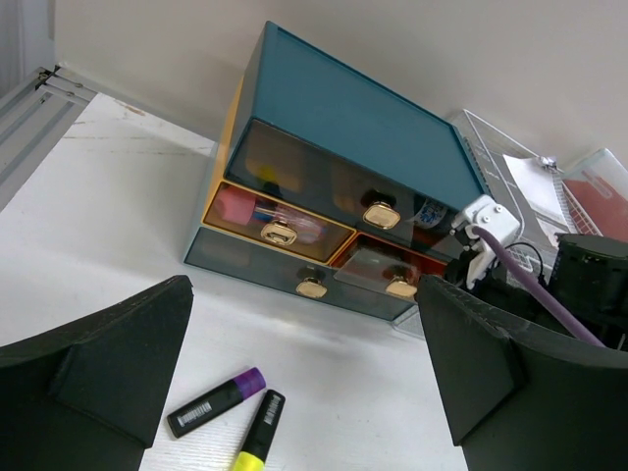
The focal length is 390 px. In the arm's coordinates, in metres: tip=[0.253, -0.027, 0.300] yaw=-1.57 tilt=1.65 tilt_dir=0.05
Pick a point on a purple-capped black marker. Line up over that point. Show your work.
Purple-capped black marker: at (223, 397)
Going straight down, the gripper lands at: (148, 466)
Gap right in the image ≈ 0.053 m
Gap up in the image ≈ 0.066 m
Image right, in the arm's axes = (cos(yaw), sin(yaw)) = (cos(-1.57), sin(-1.57)) = (0.001, -1.000)
Image up, in the arm's axes = (-sin(yaw), cos(yaw)) = (1.000, 0.001)
Move = gap right × image right + gap up × image up = 0.053 × (0.001, -1.000) + 0.066 × (1.000, 0.001) = (0.066, -0.053) m
Target = tip + move = (0.253, -0.027) + (0.066, -0.053) = (0.319, -0.080) m
Distance to move = √(0.066² + (-0.053)²) = 0.085 m
Lined up before moving (within 0.02 m)? 0.085 ≥ 0.02, so no
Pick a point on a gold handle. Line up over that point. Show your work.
Gold handle: at (380, 215)
Going straight down, the gripper lands at: (148, 466)
Gap right in the image ≈ 0.137 m
Gap up in the image ≈ 0.208 m
Image right, in the arm's axes = (cos(yaw), sin(yaw)) = (cos(-1.57), sin(-1.57)) = (0.001, -1.000)
Image up, in the arm's axes = (-sin(yaw), cos(yaw)) = (1.000, 0.001)
Move = gap right × image right + gap up × image up = 0.137 × (0.001, -1.000) + 0.208 × (1.000, 0.001) = (0.208, -0.137) m
Target = tip + move = (0.253, -0.027) + (0.208, -0.137) = (0.461, -0.164) m
Distance to move = √(0.208² + (-0.137)²) = 0.249 m
Lined up before moving (within 0.02 m)? 0.249 ≥ 0.02, so no
